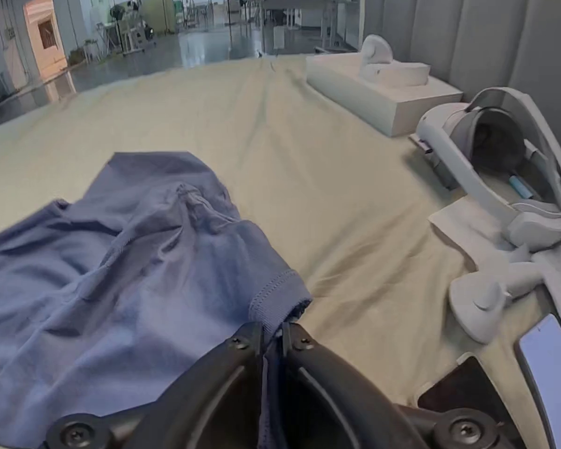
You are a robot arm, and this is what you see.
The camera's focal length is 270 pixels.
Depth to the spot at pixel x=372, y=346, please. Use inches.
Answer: 8 in.
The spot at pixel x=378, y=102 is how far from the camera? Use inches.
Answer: 16 in.
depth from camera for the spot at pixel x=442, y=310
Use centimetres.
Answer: 21 cm.
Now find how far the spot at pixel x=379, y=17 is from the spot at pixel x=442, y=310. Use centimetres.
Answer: 83 cm.
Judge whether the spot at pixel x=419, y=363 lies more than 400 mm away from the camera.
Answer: No.
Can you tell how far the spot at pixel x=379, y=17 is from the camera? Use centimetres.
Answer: 61 cm.
